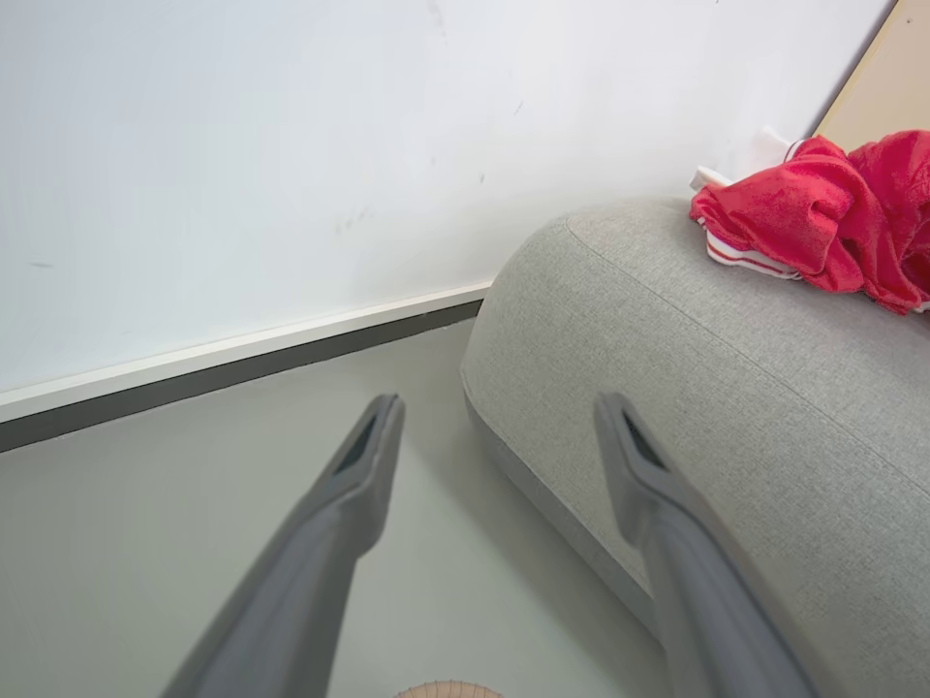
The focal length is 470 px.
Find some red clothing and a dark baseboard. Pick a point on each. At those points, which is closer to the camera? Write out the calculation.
Red clothing: pixel (868, 216), depth ≈ 34.5 cm
Dark baseboard: pixel (183, 389), depth ≈ 54.6 cm
Compare the depths: 34.5 < 54.6
Closer to the camera: red clothing
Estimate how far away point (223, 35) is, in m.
0.362
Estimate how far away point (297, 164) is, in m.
0.471
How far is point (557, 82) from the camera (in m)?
0.627
